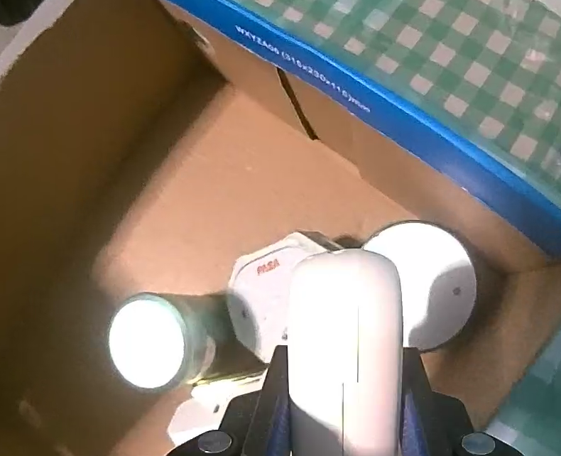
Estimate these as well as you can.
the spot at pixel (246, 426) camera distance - 8.4 cm
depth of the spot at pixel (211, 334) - 19.5 cm
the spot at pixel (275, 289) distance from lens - 19.7 cm
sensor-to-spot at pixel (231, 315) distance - 21.3 cm
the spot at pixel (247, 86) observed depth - 23.1 cm
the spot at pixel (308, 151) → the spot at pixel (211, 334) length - 11.2 cm
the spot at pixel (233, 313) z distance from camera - 21.2 cm
